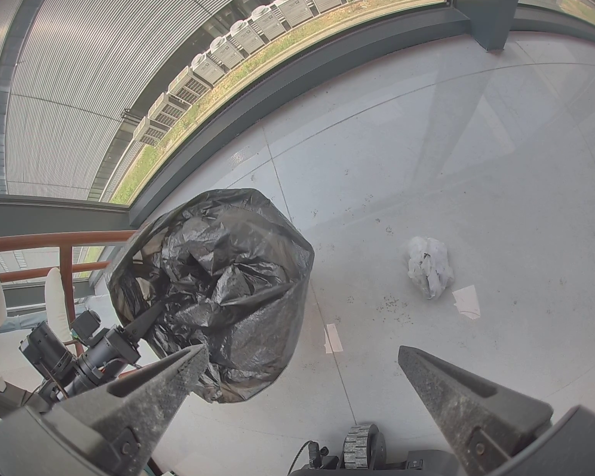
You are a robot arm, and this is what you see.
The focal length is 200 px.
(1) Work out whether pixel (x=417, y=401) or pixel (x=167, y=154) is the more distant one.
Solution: pixel (x=167, y=154)
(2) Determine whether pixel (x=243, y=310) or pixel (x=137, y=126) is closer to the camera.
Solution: pixel (x=243, y=310)
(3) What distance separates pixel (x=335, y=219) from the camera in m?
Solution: 0.424 m
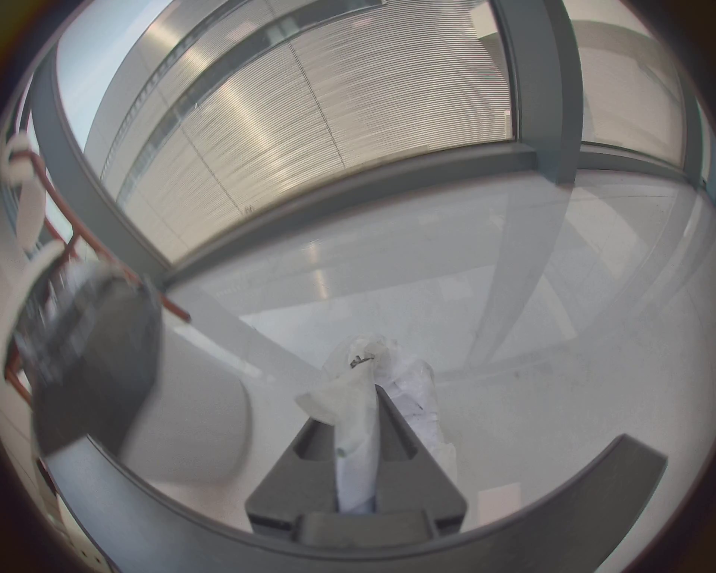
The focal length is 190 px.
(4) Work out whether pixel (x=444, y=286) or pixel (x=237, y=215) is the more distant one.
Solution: pixel (x=237, y=215)
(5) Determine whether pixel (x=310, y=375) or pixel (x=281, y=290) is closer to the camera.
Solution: pixel (x=310, y=375)
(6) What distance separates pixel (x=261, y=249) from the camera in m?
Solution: 0.513 m
